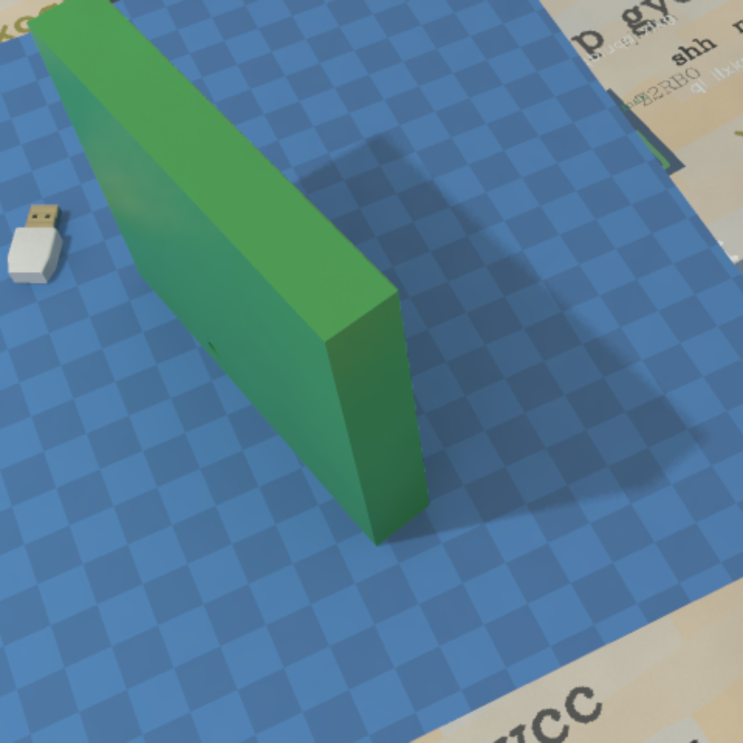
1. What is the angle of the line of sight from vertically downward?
Approx. 31 degrees.
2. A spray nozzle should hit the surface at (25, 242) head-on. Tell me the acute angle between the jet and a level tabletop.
Approx. 90 degrees.
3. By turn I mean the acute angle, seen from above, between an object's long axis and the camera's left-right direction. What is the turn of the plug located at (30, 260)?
Approx. 85 degrees.
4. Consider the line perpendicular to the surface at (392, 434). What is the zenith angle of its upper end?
Approx. 90 degrees.
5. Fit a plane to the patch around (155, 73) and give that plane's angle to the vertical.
Approx. 90 degrees.
